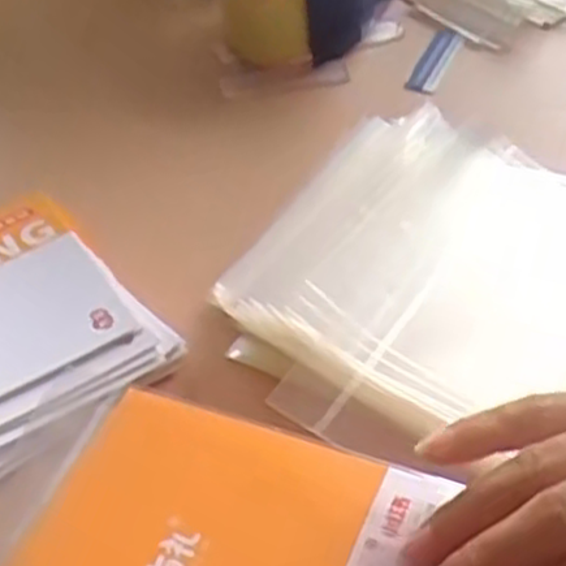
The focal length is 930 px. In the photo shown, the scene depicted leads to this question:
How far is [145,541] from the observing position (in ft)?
0.907

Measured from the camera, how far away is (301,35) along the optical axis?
1.840ft

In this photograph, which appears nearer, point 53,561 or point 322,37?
point 53,561

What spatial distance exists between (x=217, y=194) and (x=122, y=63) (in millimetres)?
101

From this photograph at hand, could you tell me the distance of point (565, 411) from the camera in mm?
264

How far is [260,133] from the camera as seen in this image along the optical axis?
1.918 ft

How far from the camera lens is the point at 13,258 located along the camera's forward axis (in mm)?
469

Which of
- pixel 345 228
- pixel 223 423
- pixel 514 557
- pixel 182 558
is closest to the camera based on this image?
pixel 514 557

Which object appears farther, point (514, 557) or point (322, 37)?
point (322, 37)

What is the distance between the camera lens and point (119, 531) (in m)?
0.281

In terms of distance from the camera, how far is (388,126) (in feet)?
1.590

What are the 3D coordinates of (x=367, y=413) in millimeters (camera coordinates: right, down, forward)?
(35, 54, 379)

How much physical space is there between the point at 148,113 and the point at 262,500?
1.186 ft

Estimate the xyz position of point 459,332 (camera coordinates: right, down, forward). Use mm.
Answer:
(75, 21, 390)

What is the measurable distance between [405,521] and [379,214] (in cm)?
18.2

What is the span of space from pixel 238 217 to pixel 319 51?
12.0 centimetres

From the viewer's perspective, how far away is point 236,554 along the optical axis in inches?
10.76

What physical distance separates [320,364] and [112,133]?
291mm

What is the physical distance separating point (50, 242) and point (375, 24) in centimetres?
26.7

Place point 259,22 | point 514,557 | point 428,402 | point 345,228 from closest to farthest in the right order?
point 514,557, point 428,402, point 345,228, point 259,22

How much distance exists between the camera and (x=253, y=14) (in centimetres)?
56.7

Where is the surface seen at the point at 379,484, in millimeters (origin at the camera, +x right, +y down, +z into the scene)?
(30, 62, 283)

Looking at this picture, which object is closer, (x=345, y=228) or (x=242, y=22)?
(x=345, y=228)
